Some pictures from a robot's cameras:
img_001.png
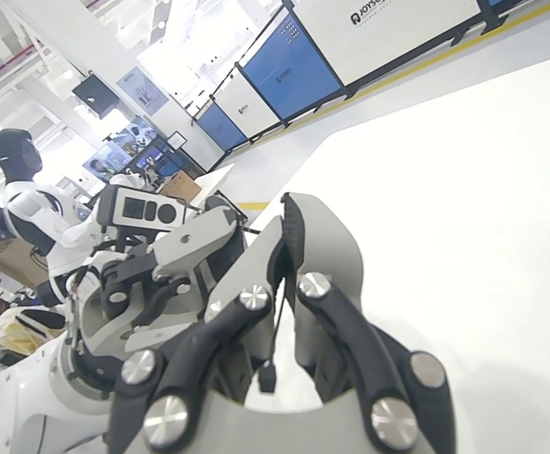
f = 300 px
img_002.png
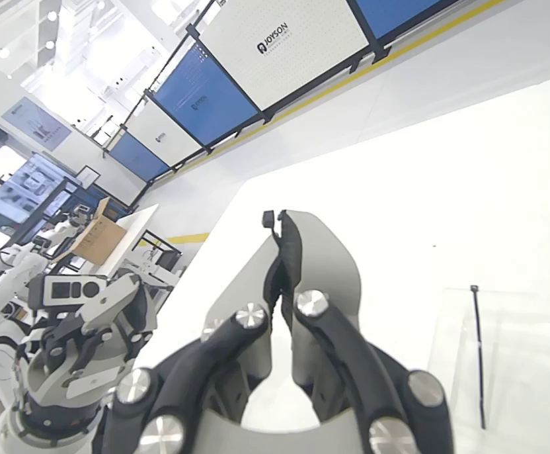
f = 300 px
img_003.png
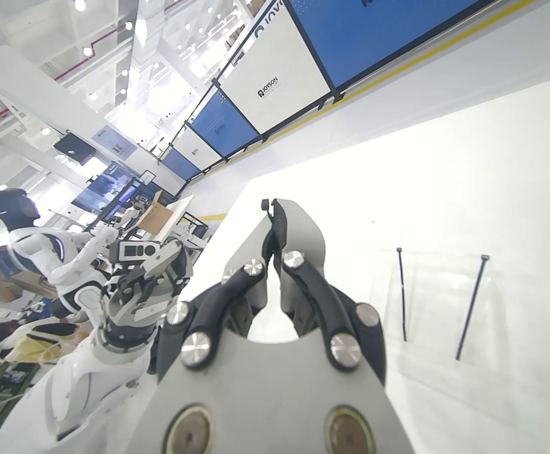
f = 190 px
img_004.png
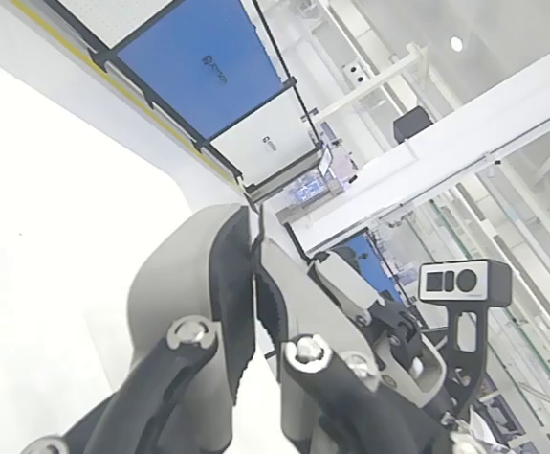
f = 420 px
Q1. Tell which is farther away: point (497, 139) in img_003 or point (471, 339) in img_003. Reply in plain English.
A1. Seen from the camera, of point (497, 139) in img_003 and point (471, 339) in img_003 the further one is point (497, 139) in img_003.

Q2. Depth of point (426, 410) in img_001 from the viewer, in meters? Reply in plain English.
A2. The camera is separated from point (426, 410) in img_001 by 0.06 m.

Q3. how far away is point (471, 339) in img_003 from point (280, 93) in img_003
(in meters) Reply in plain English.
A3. As the crow flies, point (280, 93) in img_003 to point (471, 339) in img_003 is 2.68 m.

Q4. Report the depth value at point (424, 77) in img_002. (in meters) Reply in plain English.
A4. Looking through the camera, point (424, 77) in img_002 is about 1.69 m away.

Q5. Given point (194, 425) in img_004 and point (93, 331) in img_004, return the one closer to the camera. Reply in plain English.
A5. Between point (194, 425) in img_004 and point (93, 331) in img_004, the lens is nearest to point (194, 425) in img_004.

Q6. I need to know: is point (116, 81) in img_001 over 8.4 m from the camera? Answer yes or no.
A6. no

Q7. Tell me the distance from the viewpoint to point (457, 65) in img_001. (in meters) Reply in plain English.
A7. Point (457, 65) in img_001 is at a depth of 1.78 m.

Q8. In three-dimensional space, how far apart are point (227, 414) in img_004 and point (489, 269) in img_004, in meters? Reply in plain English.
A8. The straight-line distance between point (227, 414) in img_004 and point (489, 269) in img_004 is 0.29 m.

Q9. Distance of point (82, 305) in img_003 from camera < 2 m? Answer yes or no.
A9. yes

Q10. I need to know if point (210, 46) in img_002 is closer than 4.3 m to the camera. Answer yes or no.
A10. yes

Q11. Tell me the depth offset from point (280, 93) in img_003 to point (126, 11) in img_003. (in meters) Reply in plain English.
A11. Depth-wise, point (126, 11) in img_003 exceeds point (280, 93) in img_003 by 1.30 m.

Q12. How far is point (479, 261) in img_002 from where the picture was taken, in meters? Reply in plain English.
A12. The estimated depth of point (479, 261) in img_002 from the camera is 0.26 m.

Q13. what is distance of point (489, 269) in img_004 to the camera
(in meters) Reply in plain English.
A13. The picture puts point (489, 269) in img_004 at a depth of 0.33 m.

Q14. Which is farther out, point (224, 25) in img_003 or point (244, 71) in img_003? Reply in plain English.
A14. Of the pair point (224, 25) in img_003 and point (244, 71) in img_003, the one farther out is point (224, 25) in img_003.

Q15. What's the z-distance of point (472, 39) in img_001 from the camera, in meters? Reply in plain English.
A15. Point (472, 39) in img_001 lies at roughly 1.87 m from the camera.

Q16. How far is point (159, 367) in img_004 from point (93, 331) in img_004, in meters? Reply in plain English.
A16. The actual distance between point (159, 367) in img_004 and point (93, 331) in img_004 is close to 0.31 m.

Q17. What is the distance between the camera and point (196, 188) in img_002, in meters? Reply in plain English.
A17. Point (196, 188) in img_002 is at a depth of 3.46 m.

